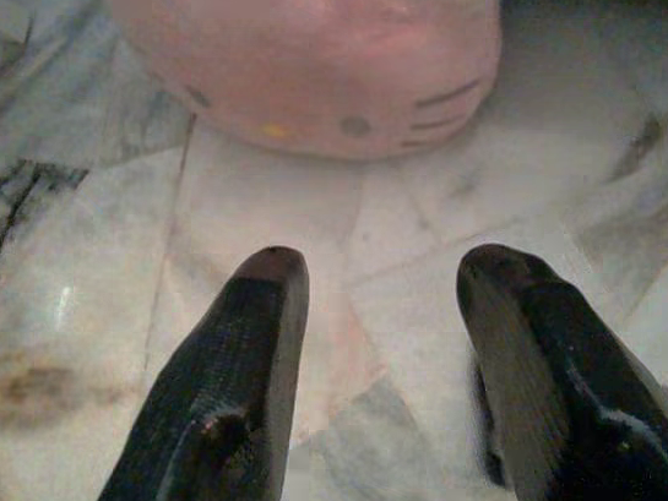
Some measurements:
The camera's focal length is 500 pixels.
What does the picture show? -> Two dark gripper fingers point toward a rounded pink object with a cartoon cat-like face, resting on a pale marble-like floor.
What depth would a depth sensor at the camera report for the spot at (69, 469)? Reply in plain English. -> The camera sees the spot at (69, 469) at a depth of 695 mm.
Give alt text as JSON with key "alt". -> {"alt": "Black gripper fingers reaching toward a pink object with a whiskered face on a marbled floor"}
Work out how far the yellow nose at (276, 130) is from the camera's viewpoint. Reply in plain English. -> The yellow nose at (276, 130) sits 553 mm from the camera.
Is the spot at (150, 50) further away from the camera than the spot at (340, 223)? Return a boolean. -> False
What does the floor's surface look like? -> Marble-like, with irregular veined pieces
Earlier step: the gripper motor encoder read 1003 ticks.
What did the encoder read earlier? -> The gripper motor encoder read 1003 ticks.
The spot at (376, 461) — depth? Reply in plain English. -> The camera sees the spot at (376, 461) at a depth of 620 mm.
